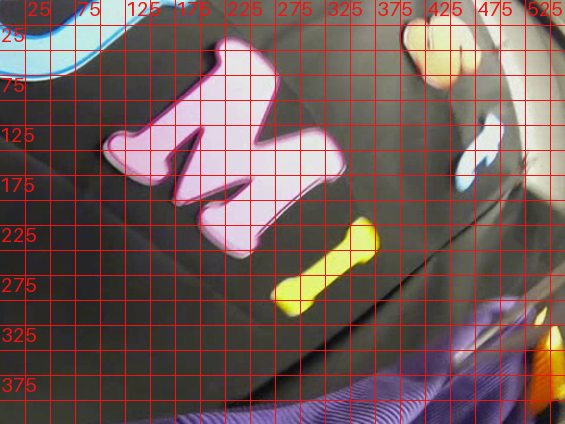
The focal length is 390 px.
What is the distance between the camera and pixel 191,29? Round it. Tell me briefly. Somewhere near 49 cm.
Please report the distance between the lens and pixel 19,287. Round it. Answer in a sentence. Its depth is about 49 cm.
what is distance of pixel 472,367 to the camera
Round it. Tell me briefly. Around 18 cm.
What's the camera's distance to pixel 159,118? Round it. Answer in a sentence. Pixel 159,118 sits about 52 cm away.
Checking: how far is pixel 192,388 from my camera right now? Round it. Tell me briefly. Roughly 82 cm.
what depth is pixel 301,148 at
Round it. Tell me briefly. Approximately 68 cm.
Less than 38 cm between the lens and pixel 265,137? No.
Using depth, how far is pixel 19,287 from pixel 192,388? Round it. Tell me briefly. Estimated: 54 cm.
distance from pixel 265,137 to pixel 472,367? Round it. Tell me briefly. Close to 52 cm.
